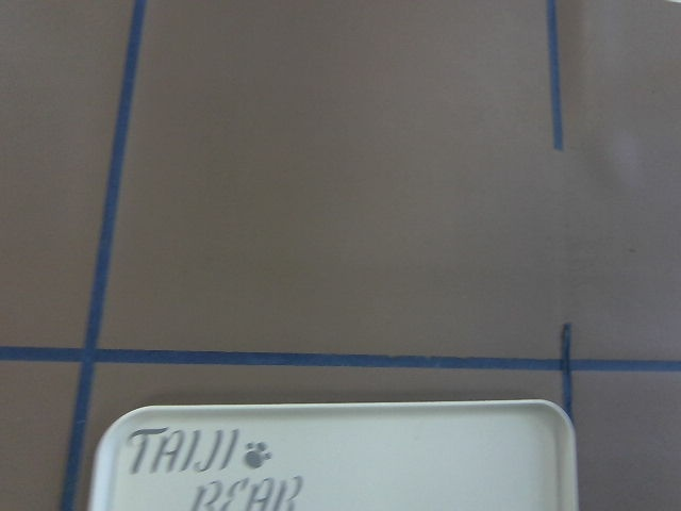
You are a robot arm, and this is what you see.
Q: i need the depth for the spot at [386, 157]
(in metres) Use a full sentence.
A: In camera coordinates, the spot at [386, 157] has a depth of 0.449 metres.
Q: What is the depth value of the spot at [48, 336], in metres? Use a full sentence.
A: The z-distance from the camera to the spot at [48, 336] is 0.365 metres.
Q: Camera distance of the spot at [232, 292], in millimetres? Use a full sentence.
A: The spot at [232, 292] sits 399 millimetres from the camera.
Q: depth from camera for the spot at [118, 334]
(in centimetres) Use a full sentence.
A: The z-distance from the camera to the spot at [118, 334] is 37.5 centimetres.
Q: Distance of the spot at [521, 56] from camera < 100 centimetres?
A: yes
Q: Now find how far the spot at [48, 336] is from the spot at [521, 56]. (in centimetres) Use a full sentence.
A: Between the spot at [521, 56] and the spot at [48, 336], the distance is 49.6 centimetres.
